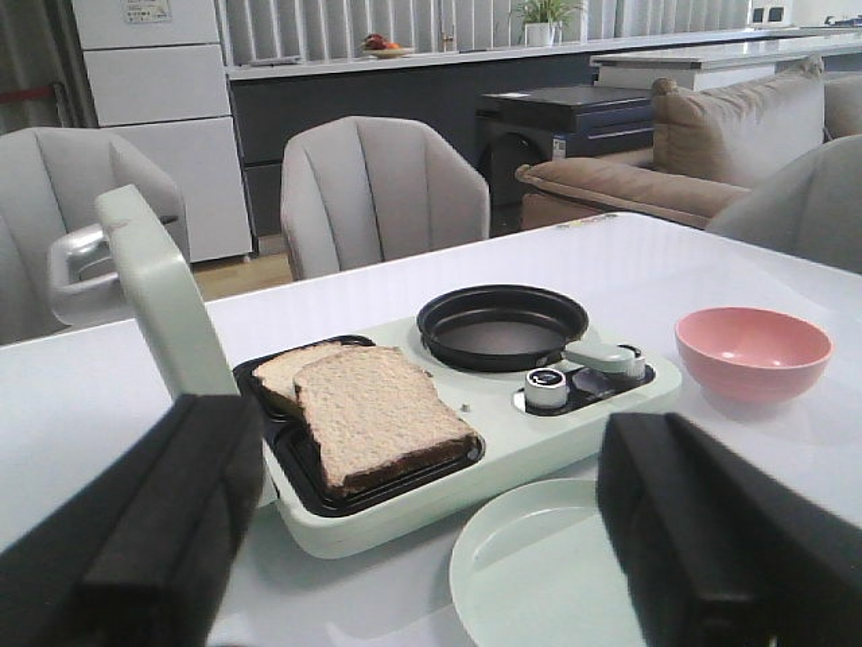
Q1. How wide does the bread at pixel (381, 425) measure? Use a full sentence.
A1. Edge to edge, the bread at pixel (381, 425) spans 0.099 m.

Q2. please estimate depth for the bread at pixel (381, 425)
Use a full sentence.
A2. Seen from the camera, the bread at pixel (381, 425) lies at a depth of 0.473 m.

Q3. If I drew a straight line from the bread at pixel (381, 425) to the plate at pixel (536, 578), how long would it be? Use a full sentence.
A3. The straight-line distance between the bread at pixel (381, 425) and the plate at pixel (536, 578) is 0.144 m.

